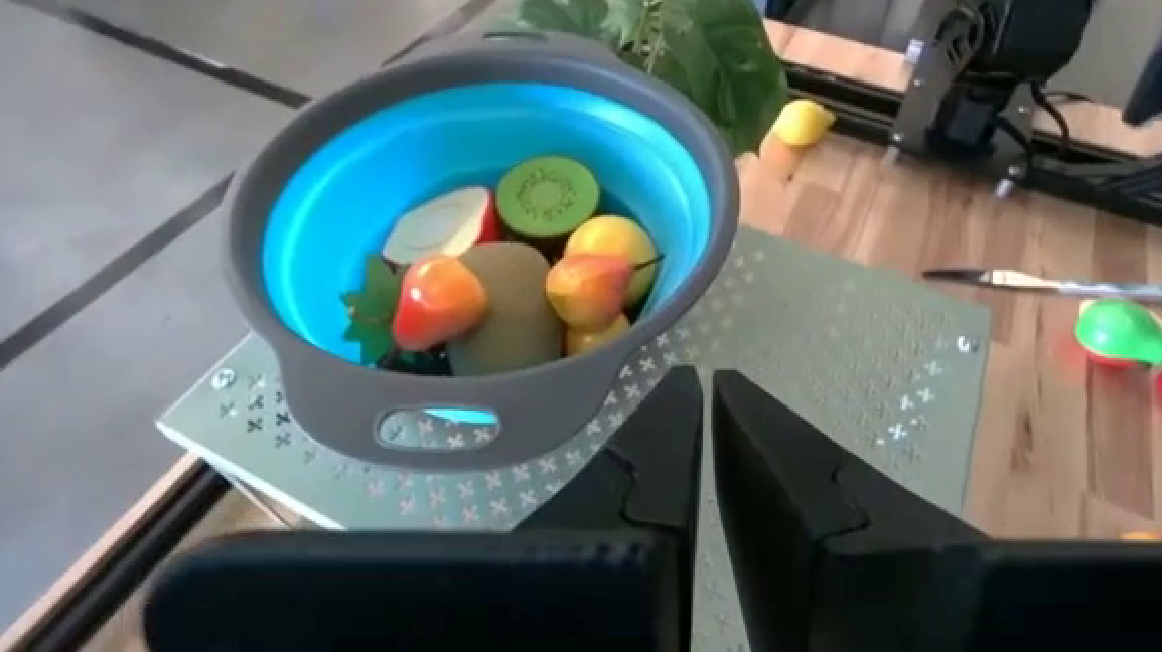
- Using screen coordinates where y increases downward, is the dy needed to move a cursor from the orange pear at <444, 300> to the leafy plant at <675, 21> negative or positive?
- negative
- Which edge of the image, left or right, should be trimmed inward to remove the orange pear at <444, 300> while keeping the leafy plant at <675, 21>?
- left
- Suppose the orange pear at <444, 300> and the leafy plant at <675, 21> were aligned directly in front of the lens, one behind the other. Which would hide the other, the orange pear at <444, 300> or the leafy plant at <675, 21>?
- the orange pear
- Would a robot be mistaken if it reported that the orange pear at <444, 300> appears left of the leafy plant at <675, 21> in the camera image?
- no
